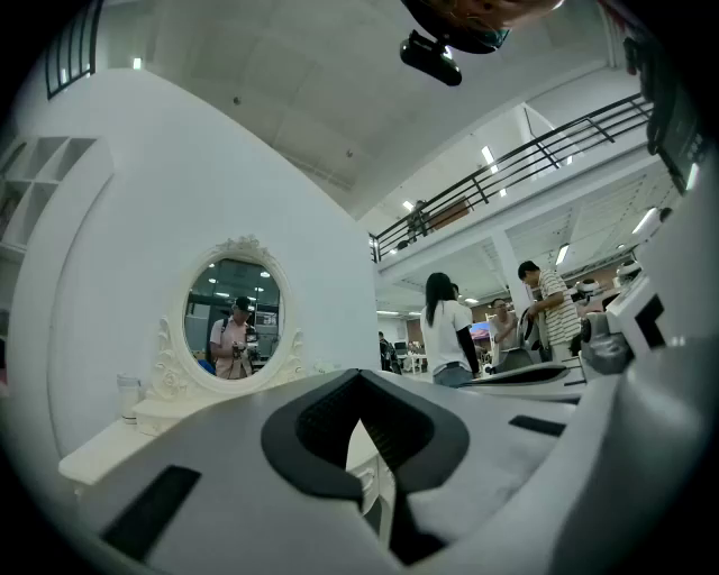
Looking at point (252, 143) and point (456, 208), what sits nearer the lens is point (252, 143).
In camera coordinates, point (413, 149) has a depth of 3.63 meters.
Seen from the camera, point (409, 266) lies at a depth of 3.54 meters.
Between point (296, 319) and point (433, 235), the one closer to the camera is point (296, 319).
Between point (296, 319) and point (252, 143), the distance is 1.32 meters.
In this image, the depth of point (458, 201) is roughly 2.79 meters.
